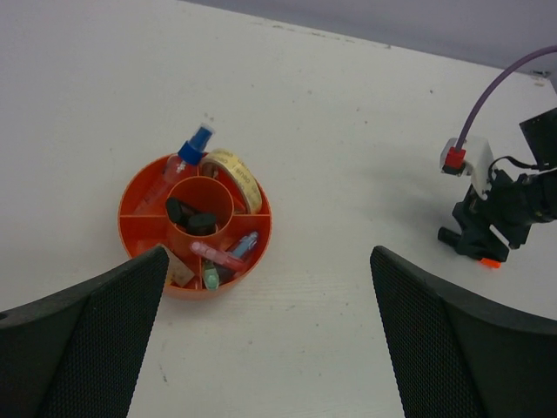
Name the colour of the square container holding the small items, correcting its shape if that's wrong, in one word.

Round

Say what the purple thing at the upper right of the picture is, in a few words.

a cable or tube

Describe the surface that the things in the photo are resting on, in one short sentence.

They are resting on a plain, pale tabletop.

Give me the direct distance from the blue-capped bottle seen at 193,151 to the round orange tub seen at 131,186. (in mm)

70 mm.

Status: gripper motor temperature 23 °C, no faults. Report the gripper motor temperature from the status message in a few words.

23 °C

